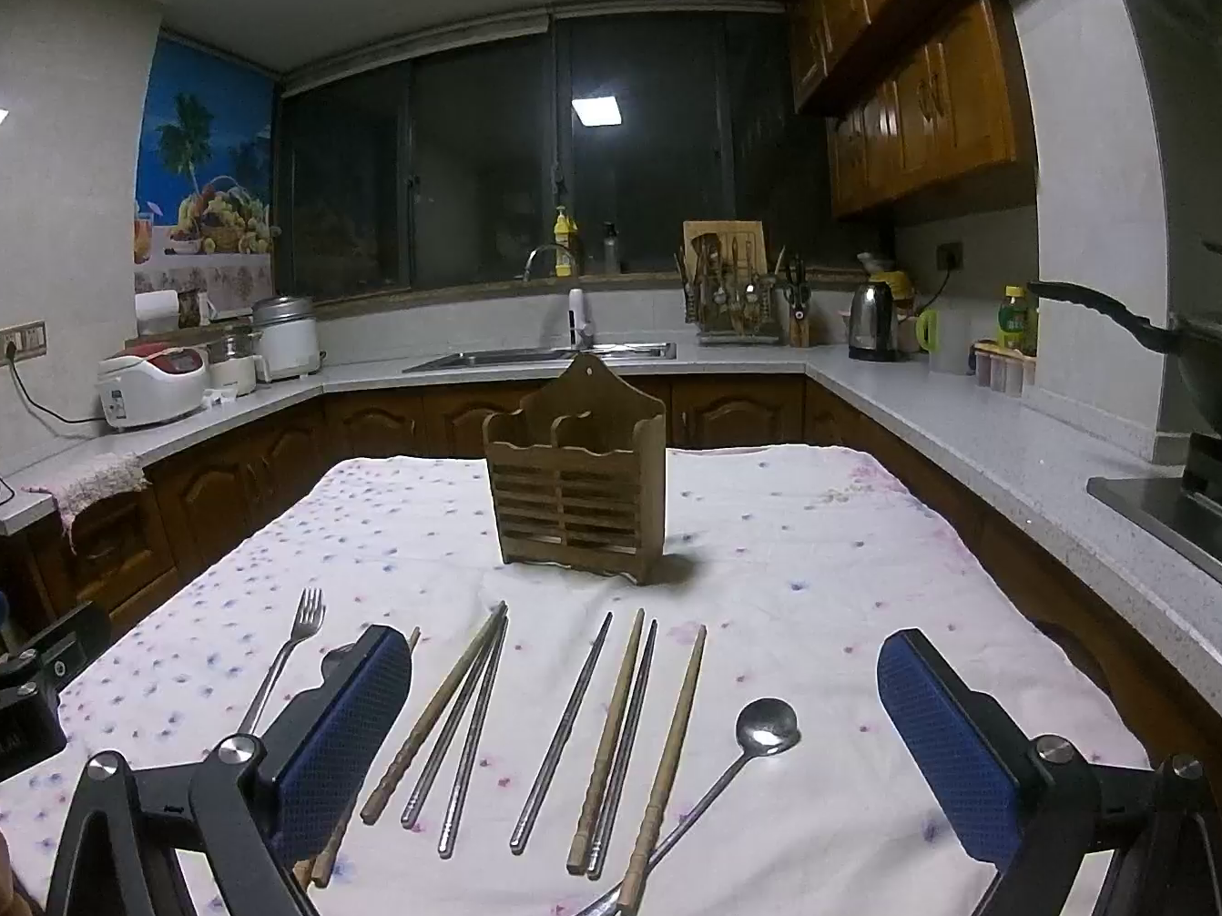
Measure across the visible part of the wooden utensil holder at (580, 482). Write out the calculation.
True size ≈ 16.1 cm
Opposite edges: (484, 459), (665, 462)
Size in the image = √((665 - 484)² + (462 - 459)²) = 181 px
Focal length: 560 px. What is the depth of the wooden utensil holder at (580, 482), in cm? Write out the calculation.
Distance from the camera = focal length × true size / size in the image = 560 × 16.1 / 181 = 49.8 cm
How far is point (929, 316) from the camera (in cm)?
122.7
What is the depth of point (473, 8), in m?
1.648
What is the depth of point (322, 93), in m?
1.857
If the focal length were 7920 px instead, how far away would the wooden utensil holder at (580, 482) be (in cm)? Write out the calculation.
Distance from the camera = focal length × true size / size in the image = 7920 × 16.1 / 181 = 704.5 cm
